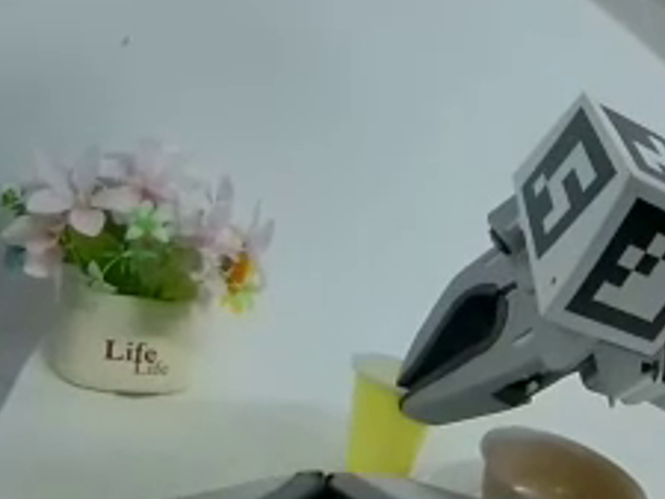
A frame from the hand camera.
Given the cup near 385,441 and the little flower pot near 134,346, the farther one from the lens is the little flower pot.
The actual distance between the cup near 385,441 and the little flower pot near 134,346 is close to 19.7 centimeters.
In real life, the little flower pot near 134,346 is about 11.0 centimeters long.
